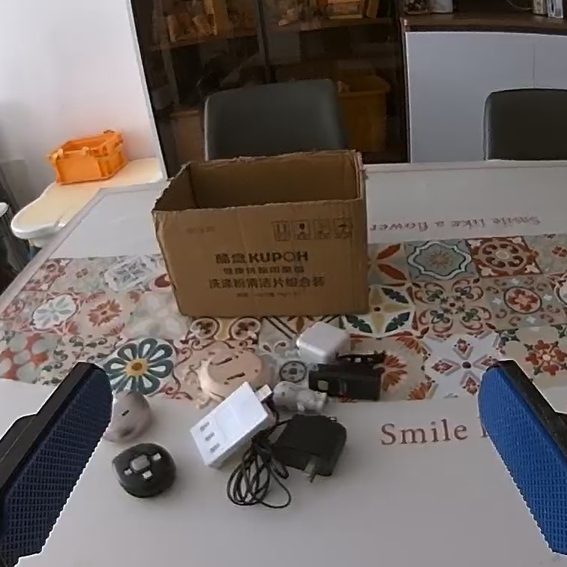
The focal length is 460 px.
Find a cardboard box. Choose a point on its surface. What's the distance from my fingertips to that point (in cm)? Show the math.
Where the fingertips would meet: pixel (298, 364), depth: about 12.9 cm
Cardboard box: pixel (256, 236), depth: about 49.7 cm
Forward = object depth - fingertip depth = 49.7 - 12.9 = 36.8 cm
Right of the fingertips: about -4.2 cm
Down from the fingertips: about -3.7 cm
Straight-line distance = sqrt(forward^2 + right^2 + down^2) = sqrt(36.8^2 + (-4.2)^2 + (-3.7)^2) = 37.2 cm
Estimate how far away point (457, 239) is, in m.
0.65
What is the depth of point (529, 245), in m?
0.61
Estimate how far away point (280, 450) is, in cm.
36.3
